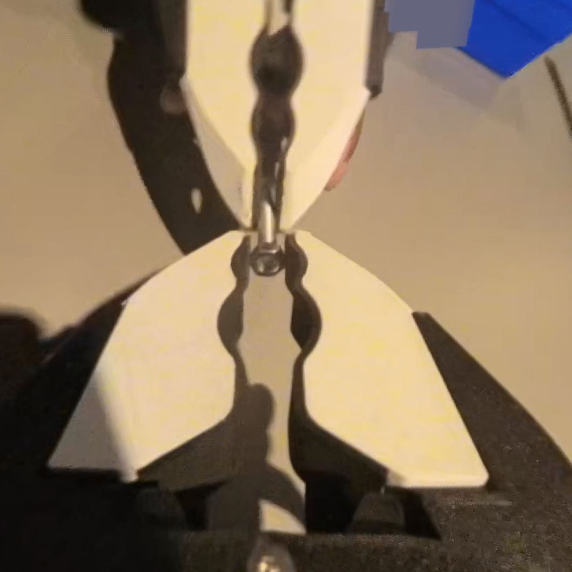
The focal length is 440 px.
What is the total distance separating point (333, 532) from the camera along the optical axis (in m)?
0.181

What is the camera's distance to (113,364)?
7.8 cm

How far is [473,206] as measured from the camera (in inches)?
13.08

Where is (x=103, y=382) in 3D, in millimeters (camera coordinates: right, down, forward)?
(-31, 16, 75)

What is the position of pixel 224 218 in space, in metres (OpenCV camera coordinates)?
(-0.031, -0.034, 0.215)

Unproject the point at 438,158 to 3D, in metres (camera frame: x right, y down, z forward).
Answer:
(0.117, -0.100, 0.338)

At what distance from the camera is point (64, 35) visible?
21.2 centimetres

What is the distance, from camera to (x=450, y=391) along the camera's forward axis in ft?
0.252

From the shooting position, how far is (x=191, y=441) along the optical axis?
6.7cm

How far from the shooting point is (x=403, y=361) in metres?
0.082

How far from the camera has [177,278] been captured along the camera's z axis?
10.0 centimetres

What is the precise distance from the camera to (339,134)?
0.477ft
